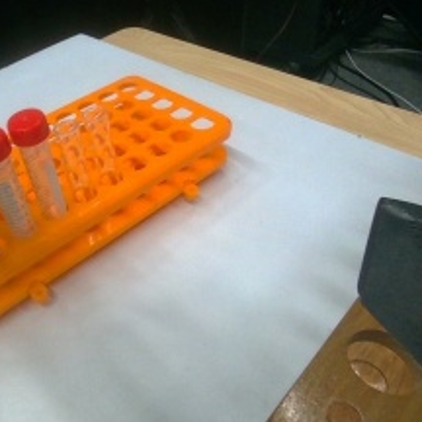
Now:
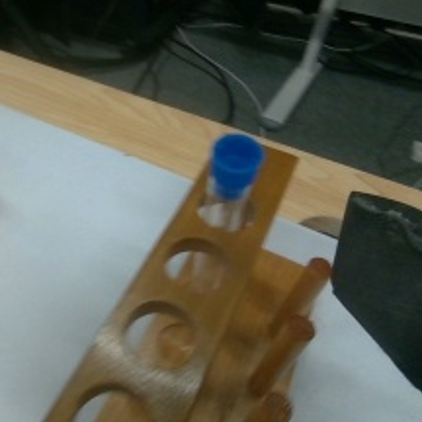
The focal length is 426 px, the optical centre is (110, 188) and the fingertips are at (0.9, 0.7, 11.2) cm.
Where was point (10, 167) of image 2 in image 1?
[257, 137]
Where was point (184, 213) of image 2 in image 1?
out of view
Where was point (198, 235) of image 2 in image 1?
out of view
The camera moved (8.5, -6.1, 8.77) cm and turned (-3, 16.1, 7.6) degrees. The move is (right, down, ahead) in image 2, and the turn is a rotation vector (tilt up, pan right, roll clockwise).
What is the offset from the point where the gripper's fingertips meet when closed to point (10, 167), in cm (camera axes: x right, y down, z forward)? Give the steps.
Same point in image 1: (257, 137)
Lens distortion: small
With the camera's turn undone = (257, 137) rotated by (3, -16.1, -7.6) degrees = (124, 107)
Parallax in x = 124 - 10 = 114 px
Pixels from centre = 124 - 110 = 14 px
Depth = (focal length * move right - pixels from centre * move ahead) / parallax = (426 * 8.5 - 14 * 8.77) / 114 = (3621 - 122.78) / 114 = 3498.22 / 114 = 30.7 cm
Right of the camera = (x - centre x) * depth / focal length = (10 - 110) * 30.7 / 426 = -7.2 cm
Down from the camera = (y - centre y) * depth / focal length = (167 - 188) * 30.7 / 426 = -1.5 cm
Offset = (right, down, depth) - fingertips = (-7.2, -1.5, 30.7) - (0.9, 0.7, 11.2) = (-8.1, -2.2, 19.5) cm
Between the fingers? no
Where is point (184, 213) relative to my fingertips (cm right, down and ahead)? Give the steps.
Same point in image 1: out of view, so can't triangulate
Estimated depth: about 16.6 cm
Right of the camera = (x - centre x) * depth / focal length = (184 - 110) * 16.6 / 426 = 2.9 cm
Down from the camera = (y - centre y) * depth / focal length = (213 - 188) * 16.6 / 426 = 1.0 cm
Offset = (right, down, depth) - fingertips = (2.9, 1.0, 16.6) - (0.9, 0.7, 11.2) = (2.0, 0.3, 5.4) cm
Between the fingers? no
